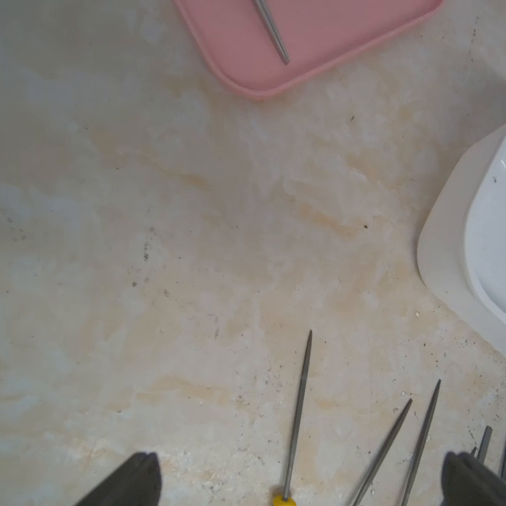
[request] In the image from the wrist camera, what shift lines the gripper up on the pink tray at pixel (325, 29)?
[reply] You'd go 1.1 inches right and 5.7 inches up.
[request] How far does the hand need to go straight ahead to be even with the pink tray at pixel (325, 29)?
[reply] I'd say 8.7 inches.
